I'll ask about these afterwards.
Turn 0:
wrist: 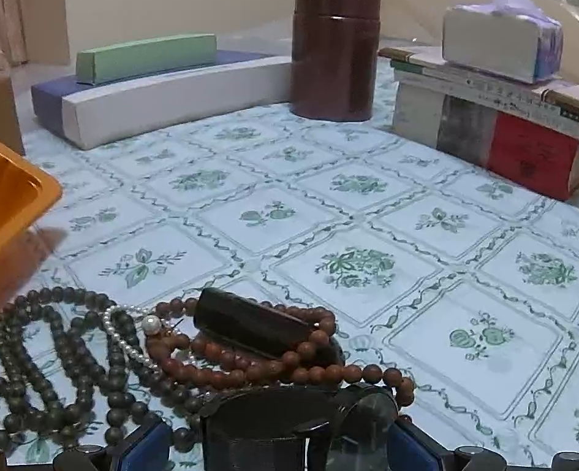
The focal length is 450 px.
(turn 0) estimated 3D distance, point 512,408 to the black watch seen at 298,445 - 0.120 m.
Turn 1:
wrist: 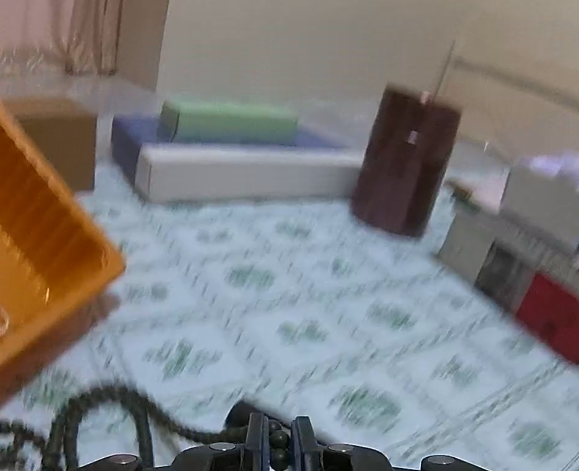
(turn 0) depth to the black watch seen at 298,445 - 0.113 m.
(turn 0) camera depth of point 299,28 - 0.551 m.
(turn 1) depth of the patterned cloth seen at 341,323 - 0.378 m.
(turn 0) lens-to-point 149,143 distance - 0.473 m.
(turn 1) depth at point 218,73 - 1.394 m.
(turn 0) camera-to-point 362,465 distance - 0.117 m.
